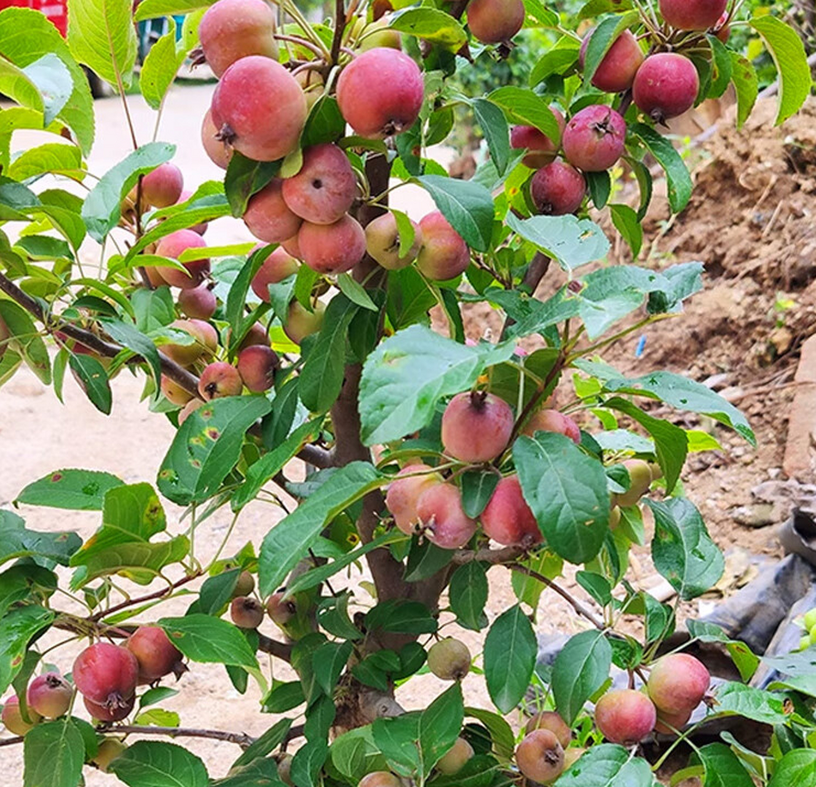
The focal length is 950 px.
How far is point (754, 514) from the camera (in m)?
1.89
